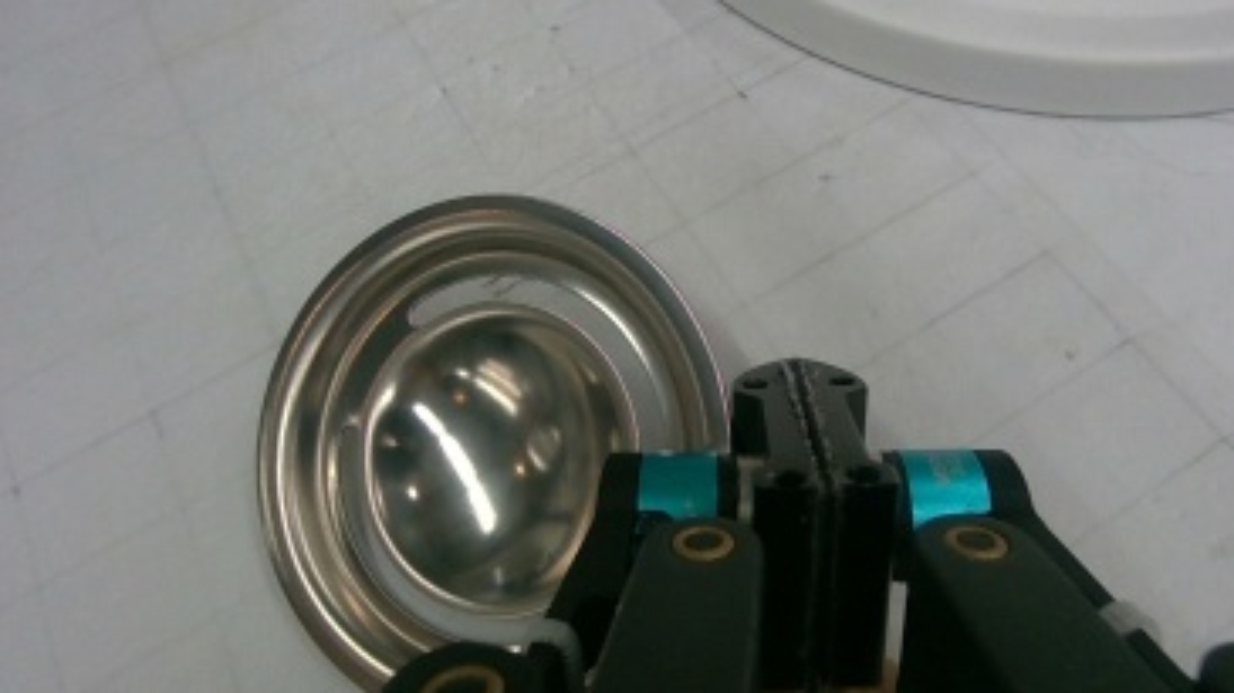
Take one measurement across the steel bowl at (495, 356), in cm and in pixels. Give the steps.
Physical span ≈ 7.3 cm
Edges: (287, 591), (637, 253)
Span in pixels = √((637 − 287)² + (591 − 253)²) = 487 px
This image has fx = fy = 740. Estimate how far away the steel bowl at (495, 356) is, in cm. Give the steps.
Distance = focal length × physical span ÷ span in pixels = 740 × 7.3 ÷ 487 = 11.1 cm
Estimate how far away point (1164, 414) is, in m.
0.109
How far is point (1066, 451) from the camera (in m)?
0.109
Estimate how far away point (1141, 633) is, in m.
0.063
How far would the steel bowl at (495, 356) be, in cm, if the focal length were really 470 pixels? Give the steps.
Distance = focal length × physical span ÷ span in pixels = 470 × 7.3 ÷ 487 = 7.0 cm
